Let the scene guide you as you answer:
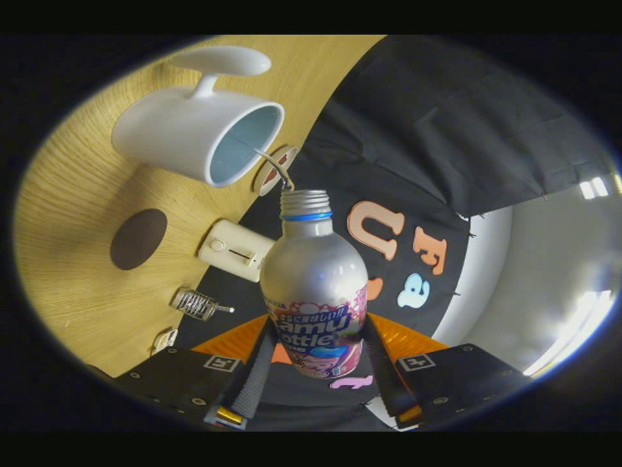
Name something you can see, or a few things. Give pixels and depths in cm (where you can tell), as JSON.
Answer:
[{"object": "wooden table", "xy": [81, 194]}, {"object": "white cup", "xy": [179, 133]}, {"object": "dark coaster", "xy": [138, 239], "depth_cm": 20.9}, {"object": "bottle", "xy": [315, 285], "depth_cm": 10.2}]

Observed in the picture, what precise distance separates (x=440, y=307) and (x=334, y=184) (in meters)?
0.964

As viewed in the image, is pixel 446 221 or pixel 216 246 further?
pixel 446 221

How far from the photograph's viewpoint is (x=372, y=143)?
0.833 m

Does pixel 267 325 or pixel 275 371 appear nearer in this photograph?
pixel 267 325

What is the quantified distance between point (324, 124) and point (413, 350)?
938 mm

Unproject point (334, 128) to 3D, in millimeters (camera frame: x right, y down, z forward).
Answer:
(96, -520, 804)

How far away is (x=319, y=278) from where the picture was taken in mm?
102

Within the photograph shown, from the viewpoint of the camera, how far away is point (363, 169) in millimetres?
910

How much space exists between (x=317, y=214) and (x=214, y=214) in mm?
422

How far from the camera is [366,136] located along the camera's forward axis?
813 millimetres

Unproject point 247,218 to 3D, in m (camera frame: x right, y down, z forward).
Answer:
(-0.239, -0.067, 0.776)

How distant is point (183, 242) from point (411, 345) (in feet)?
1.426

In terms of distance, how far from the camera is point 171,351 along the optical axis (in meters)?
0.070

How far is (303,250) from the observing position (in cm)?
10.8

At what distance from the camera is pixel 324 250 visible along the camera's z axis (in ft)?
0.358

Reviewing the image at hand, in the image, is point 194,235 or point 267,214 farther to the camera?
point 267,214

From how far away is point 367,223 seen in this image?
917mm
